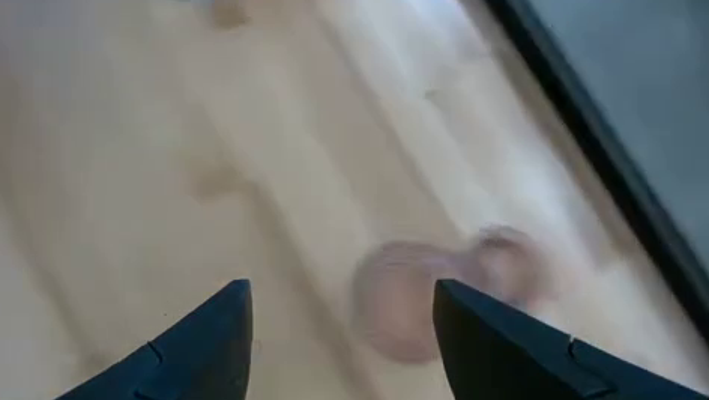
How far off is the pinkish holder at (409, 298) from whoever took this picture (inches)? around 11.2 inches
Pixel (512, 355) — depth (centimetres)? around 7.7 centimetres
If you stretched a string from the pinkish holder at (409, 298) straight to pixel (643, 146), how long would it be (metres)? around 0.228 metres
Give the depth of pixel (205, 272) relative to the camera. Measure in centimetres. around 24.6 centimetres
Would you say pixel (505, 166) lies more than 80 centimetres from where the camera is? nope
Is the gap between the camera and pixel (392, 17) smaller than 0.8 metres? yep
